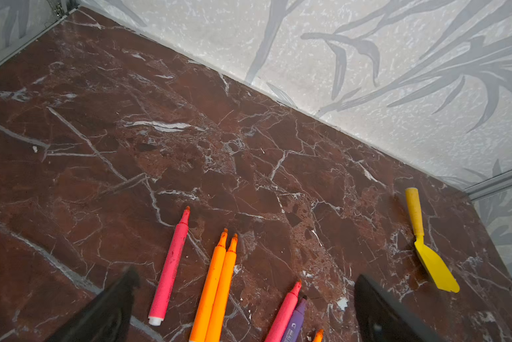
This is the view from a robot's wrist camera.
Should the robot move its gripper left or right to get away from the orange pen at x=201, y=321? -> right
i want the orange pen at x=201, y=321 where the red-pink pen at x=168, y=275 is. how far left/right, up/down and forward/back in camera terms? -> left 1.5 inches, up 1.6 inches, forward 0.3 inches
